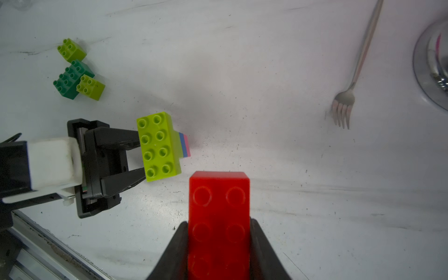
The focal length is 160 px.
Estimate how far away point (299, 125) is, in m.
0.250
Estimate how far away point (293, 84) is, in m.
0.258
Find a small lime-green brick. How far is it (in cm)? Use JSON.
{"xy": [91, 88], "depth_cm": 28.8}
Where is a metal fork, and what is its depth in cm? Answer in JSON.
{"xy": [344, 99], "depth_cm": 24.4}
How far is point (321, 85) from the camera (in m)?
0.252
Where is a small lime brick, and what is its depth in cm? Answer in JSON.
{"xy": [161, 145], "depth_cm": 16.7}
